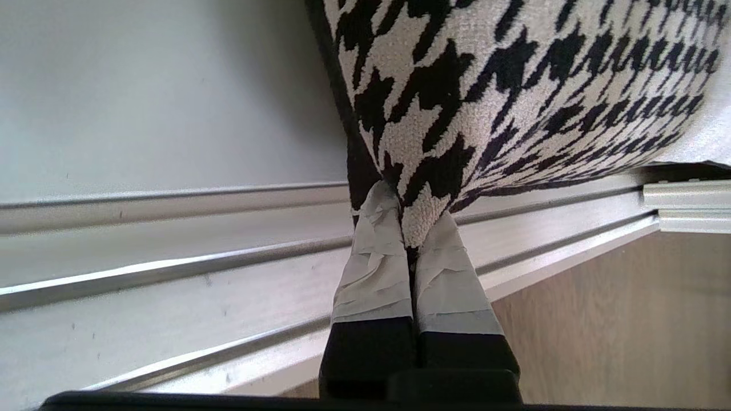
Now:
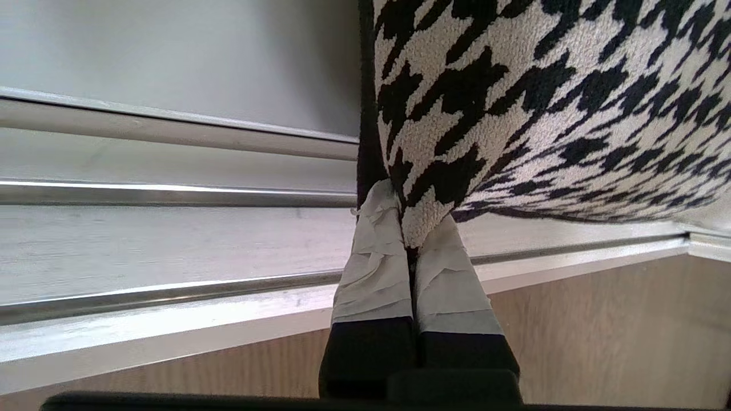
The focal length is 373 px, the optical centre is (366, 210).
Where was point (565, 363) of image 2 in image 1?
[561, 364]
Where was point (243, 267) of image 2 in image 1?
[147, 349]
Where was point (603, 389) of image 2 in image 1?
[607, 382]
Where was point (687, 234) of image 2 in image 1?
[655, 211]
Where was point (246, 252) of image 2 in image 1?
[149, 332]
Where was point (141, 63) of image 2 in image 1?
out of view
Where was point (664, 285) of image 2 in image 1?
[646, 263]
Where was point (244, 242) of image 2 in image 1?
[144, 321]
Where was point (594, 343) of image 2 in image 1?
[588, 336]
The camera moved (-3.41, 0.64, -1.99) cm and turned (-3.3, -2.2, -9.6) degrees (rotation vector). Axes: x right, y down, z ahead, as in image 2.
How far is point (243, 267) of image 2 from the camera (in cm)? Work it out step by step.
Match in image 1: (147, 349)
Lens distortion: small
Corrected for the turn = (147, 349) rotated by (3.3, 2.2, 9.6) degrees = (152, 287)
Disparity in x = 152 - 243 = -91 px
Pixels from centre = 152 - 366 = -214 px
Depth = (focal length · move right - pixels from centre · move ahead) / disparity = (373 · (-3.41) - (-214) · (-1.99)) / (-91) = (-1271.93 - 425.86) / (-91) = -1697.79 / (-91) = 18.7 cm
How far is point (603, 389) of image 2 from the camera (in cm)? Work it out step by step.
Match in image 1: (607, 382)
Lens distortion: small
Corrected for the turn = (607, 382) rotated by (3.3, 2.2, 9.6) degrees = (590, 399)
Disparity in x = 590 - 603 = -13 px
Pixels from centre = 590 - 366 = 224 px
Depth = (focal length · move right - pixels from centre · move ahead) / disparity = (373 · (-3.41) - 224 · (-1.99)) / (-13) = (-1271.93 - (-445.76)) / (-13) = -826.17 / (-13) = 63.6 cm
